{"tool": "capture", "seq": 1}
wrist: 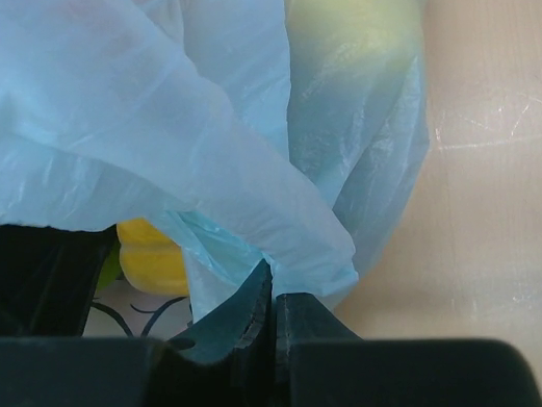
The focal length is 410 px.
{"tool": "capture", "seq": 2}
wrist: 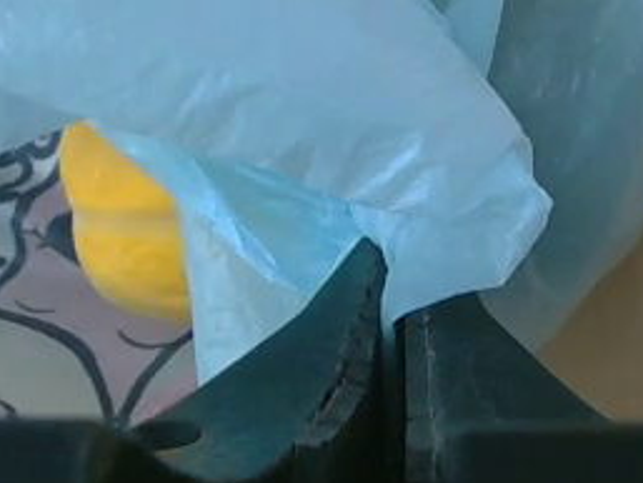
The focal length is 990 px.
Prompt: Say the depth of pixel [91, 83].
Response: 12.3 centimetres

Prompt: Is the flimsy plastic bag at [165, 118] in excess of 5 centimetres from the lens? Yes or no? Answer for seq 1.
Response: Yes

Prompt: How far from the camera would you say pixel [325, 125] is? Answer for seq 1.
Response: 16.7 centimetres

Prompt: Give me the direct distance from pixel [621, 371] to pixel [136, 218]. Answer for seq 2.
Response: 10.6 centimetres

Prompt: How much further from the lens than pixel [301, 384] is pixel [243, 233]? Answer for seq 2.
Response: 5.5 centimetres

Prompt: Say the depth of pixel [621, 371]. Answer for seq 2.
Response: 21.1 centimetres

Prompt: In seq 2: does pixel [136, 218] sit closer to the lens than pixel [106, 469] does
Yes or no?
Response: No

